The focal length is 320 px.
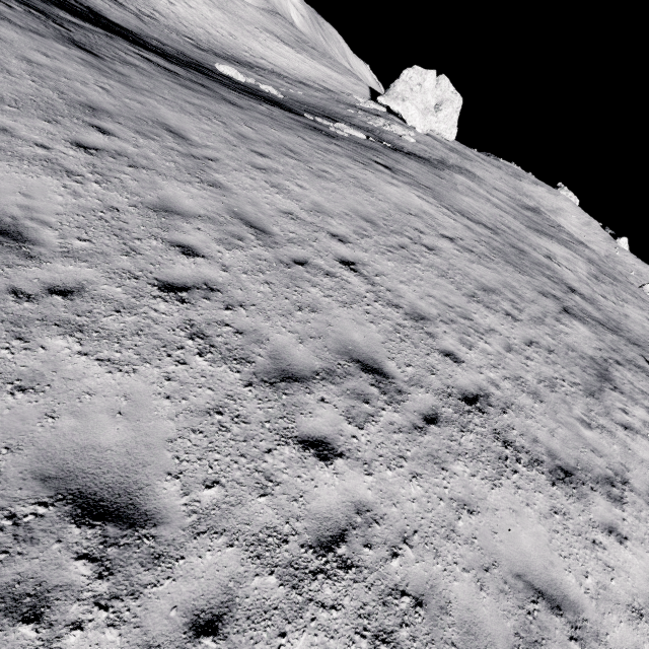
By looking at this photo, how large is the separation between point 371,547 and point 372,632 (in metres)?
0.74

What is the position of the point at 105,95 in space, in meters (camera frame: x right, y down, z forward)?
(-5.73, -6.00, 8.51)

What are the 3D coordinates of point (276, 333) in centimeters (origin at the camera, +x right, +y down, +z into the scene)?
(-80, 14, 542)

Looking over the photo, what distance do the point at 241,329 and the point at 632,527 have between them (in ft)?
26.8

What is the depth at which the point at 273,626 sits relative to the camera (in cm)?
300

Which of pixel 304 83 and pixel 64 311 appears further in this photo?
pixel 304 83

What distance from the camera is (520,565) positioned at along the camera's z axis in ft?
15.2

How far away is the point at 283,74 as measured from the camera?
33.2 metres

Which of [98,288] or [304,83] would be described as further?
[304,83]

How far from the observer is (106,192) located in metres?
5.89

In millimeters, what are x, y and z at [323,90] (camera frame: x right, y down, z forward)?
(-54, -24941, 34625)

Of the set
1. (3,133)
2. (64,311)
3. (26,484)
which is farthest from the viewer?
(3,133)

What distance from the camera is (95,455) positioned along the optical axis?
3236 millimetres

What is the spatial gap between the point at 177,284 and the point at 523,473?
6.84 metres

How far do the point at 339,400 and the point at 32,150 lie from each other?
692 cm

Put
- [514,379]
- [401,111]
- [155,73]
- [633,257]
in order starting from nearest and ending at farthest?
[514,379]
[155,73]
[401,111]
[633,257]

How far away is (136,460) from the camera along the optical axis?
132 inches

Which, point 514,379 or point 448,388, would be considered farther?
point 514,379

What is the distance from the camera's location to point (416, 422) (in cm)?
552

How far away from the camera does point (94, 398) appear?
11.7ft

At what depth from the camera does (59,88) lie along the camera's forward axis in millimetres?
7691

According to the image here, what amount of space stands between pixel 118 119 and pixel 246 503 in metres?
9.21

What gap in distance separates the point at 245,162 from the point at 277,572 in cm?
948
